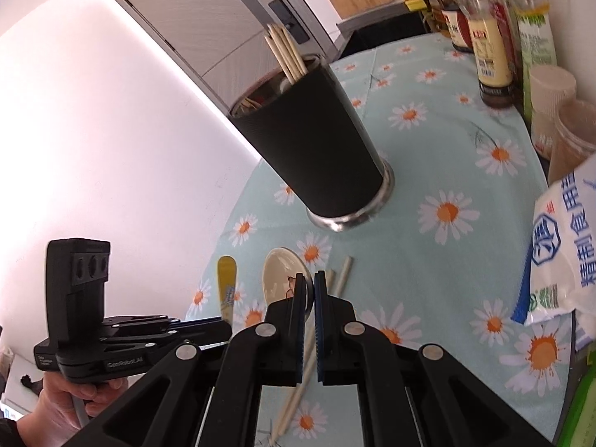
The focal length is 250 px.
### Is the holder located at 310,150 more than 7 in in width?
No

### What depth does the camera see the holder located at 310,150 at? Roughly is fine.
About 21 cm from the camera.

